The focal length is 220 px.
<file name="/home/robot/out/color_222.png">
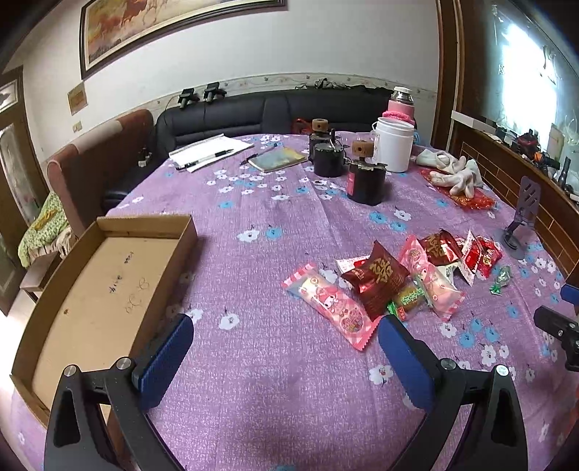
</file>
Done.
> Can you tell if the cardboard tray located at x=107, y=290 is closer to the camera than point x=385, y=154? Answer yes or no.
yes
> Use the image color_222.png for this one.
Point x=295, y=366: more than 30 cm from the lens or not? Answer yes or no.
no
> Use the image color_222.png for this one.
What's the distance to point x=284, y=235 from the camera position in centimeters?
around 27.9 cm
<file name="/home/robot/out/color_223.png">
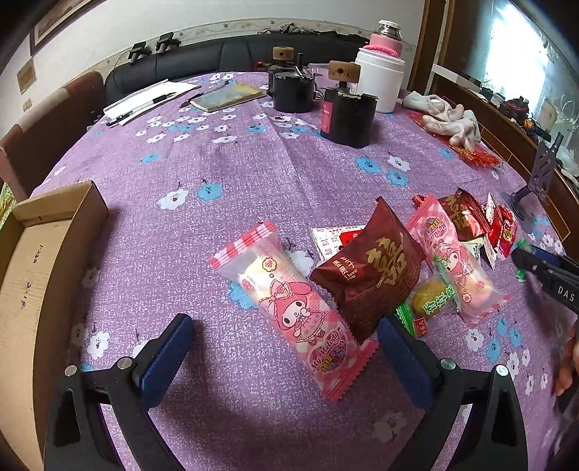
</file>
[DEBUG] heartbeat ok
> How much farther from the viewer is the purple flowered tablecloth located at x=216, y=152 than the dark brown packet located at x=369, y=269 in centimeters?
around 10.5 cm
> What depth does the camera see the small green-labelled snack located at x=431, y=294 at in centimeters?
around 10.5 cm
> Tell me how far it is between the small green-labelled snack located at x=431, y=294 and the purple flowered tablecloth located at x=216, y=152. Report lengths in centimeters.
around 21.5 cm
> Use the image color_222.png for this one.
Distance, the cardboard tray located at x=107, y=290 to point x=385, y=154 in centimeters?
around 53.2 cm
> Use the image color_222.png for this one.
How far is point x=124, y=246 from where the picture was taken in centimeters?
around 27.0 cm
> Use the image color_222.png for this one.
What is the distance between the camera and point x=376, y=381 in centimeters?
around 14.1 cm
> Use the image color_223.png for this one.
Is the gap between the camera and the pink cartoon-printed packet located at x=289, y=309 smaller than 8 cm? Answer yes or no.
no
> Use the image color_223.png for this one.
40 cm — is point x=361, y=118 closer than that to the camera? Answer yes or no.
yes
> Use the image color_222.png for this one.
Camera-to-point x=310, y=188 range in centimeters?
around 36.5 cm
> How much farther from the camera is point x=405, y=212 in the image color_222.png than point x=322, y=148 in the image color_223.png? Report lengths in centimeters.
9.9 cm
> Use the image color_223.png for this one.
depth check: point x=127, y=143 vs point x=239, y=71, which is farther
point x=239, y=71
